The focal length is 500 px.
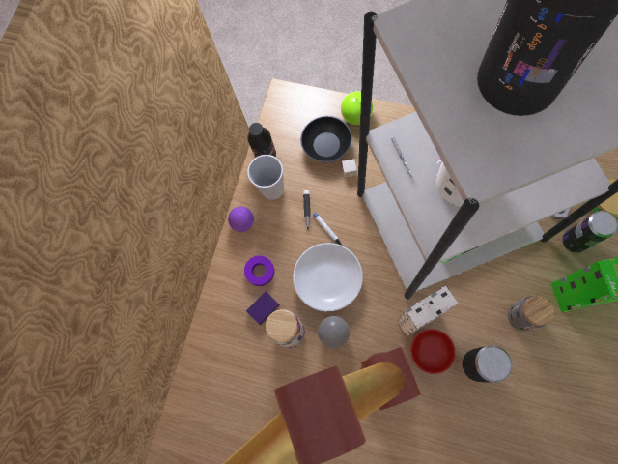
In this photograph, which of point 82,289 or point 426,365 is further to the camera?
point 426,365

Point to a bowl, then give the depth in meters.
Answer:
[325,138], 1.201 meters

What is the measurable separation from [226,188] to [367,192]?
553 millimetres

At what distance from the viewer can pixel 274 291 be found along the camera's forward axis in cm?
111.3

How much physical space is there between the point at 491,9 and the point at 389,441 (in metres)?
0.802

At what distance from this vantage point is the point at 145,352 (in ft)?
4.068

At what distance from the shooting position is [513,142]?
0.533 m

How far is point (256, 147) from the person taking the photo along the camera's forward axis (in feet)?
3.651

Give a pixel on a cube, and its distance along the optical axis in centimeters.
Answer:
[350, 168], 114.7 centimeters

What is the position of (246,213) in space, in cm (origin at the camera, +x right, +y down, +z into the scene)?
(-13.8, -4.2, 111.4)

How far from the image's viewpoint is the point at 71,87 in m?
0.750

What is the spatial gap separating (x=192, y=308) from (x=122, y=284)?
0.474 m

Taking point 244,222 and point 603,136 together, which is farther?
point 244,222

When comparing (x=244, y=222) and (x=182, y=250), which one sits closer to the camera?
(x=244, y=222)

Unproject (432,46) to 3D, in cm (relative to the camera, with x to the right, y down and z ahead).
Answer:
(14.0, -21.0, 57.2)

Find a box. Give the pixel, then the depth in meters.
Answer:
(427, 310), 0.903 meters

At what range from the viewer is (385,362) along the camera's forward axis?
836 millimetres

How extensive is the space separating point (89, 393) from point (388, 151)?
759mm

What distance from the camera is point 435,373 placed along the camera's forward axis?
1.014 m

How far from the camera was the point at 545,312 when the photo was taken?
0.955 meters
